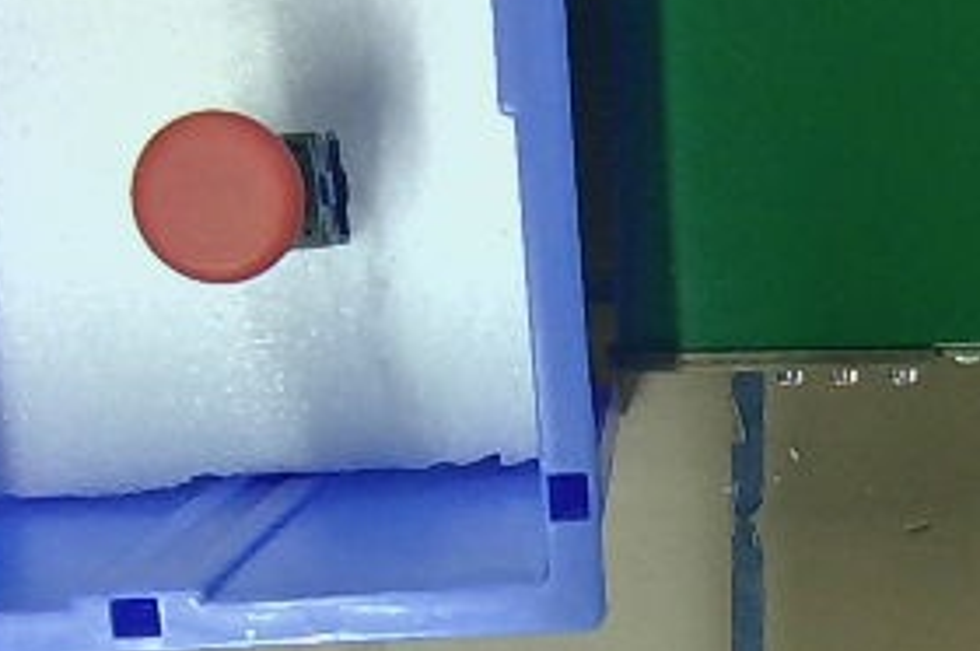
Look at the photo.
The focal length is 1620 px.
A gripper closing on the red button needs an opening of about 0.038 m.
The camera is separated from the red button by 0.361 m.
